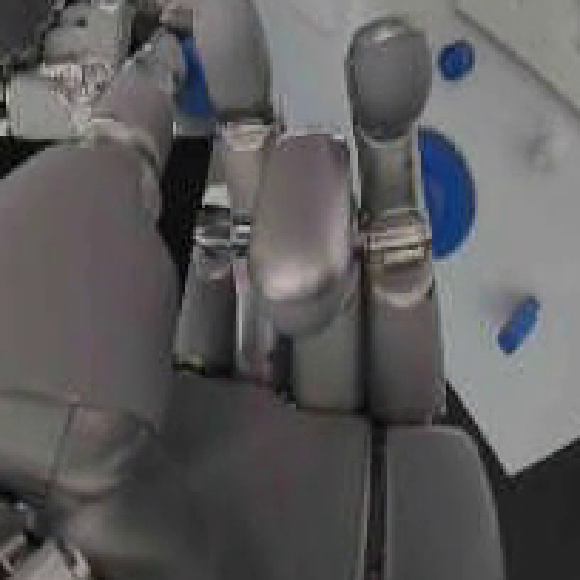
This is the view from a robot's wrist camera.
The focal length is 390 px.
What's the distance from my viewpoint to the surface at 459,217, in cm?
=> Around 20.0cm.
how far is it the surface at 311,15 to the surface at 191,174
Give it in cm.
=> It comes to 61.5cm.
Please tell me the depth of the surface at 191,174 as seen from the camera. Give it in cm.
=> The depth is 79.1cm.
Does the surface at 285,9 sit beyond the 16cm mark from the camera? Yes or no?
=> Yes.
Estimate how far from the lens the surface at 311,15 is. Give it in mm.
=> Around 222mm.
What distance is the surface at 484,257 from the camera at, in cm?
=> Roughly 21.3cm from the viewpoint.
